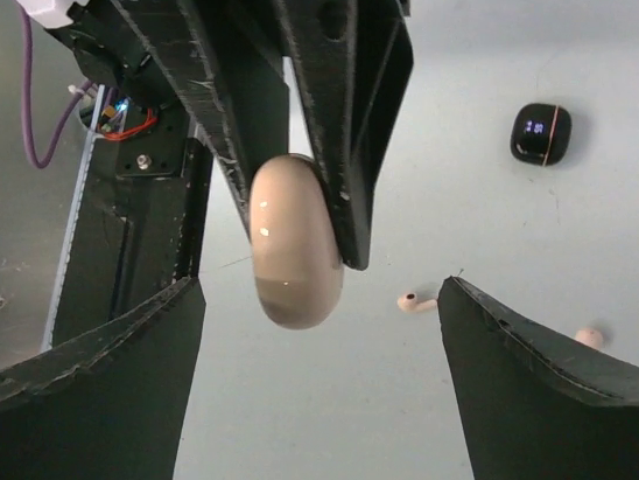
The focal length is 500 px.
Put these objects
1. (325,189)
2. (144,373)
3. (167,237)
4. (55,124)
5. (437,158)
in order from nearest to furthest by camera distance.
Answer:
(144,373) → (325,189) → (437,158) → (167,237) → (55,124)

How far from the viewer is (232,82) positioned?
0.142 metres

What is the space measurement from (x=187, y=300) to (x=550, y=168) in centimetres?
37.1

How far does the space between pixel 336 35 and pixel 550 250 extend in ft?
1.095

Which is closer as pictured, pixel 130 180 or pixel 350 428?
pixel 350 428

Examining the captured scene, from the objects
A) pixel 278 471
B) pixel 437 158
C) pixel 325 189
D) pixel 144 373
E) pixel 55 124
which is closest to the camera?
pixel 144 373

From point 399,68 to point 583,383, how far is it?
4.69 inches

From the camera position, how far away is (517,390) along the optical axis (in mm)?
93

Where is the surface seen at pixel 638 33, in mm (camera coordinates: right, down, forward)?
(280, -181, 430)

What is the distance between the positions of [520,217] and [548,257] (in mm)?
39

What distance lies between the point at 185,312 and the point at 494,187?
0.348 metres

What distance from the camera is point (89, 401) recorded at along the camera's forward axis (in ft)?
0.256

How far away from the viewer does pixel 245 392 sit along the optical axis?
42.1 centimetres

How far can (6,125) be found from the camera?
570 mm

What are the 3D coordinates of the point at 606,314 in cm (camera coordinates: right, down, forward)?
(21.6, 5.6, 37.4)

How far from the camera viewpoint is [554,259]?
1.290ft

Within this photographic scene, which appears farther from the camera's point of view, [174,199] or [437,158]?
[174,199]

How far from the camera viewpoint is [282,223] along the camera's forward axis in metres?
0.143

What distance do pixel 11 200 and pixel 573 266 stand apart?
55.2 centimetres

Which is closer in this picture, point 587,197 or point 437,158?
point 587,197

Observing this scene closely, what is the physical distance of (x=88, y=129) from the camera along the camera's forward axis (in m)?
0.537

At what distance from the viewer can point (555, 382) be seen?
77mm

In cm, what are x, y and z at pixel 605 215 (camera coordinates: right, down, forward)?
(22.7, -1.9, 39.4)
